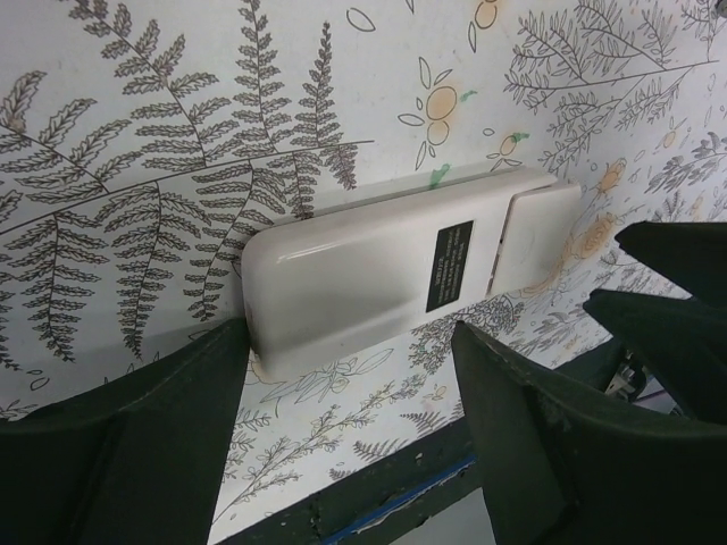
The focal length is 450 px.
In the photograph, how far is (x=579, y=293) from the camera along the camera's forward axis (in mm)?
283

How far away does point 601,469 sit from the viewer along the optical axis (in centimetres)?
6.0

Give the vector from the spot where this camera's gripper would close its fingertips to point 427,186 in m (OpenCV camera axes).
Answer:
(0.028, -0.051, 0.015)

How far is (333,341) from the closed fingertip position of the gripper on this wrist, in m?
0.007

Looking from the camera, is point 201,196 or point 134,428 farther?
point 201,196

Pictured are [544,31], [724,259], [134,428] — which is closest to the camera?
[134,428]

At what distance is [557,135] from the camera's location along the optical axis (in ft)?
0.62

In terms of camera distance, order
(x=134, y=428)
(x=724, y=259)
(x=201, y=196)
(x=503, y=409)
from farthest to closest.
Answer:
(x=724, y=259), (x=201, y=196), (x=503, y=409), (x=134, y=428)

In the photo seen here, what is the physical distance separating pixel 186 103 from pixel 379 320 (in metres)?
0.09

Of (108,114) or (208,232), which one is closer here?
(108,114)

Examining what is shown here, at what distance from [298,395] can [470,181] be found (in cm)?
11.2

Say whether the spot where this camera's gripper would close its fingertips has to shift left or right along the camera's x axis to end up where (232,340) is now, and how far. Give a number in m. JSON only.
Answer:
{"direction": "left", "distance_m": 0.034}

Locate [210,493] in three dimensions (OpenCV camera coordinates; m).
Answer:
(-0.036, 0.055, 0.112)

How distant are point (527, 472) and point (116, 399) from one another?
7.9 cm

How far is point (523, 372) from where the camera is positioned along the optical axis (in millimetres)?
97

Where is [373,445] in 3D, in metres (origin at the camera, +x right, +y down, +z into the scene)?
(0.010, 0.092, 0.242)

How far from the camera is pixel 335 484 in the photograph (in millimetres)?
248

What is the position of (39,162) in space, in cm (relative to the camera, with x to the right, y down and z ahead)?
(-7.0, -2.5, 9.8)

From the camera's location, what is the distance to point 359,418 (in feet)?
0.73

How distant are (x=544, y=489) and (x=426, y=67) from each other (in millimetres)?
119

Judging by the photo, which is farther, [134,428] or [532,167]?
[532,167]

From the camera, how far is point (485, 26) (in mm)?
141

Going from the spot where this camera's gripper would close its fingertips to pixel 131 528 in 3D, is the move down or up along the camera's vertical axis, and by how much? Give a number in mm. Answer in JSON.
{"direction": "down", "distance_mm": 25}

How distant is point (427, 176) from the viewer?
0.16 m

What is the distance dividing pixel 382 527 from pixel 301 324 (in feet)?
0.77

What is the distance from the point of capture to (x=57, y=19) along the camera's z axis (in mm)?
87

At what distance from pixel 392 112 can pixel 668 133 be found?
7.39 inches
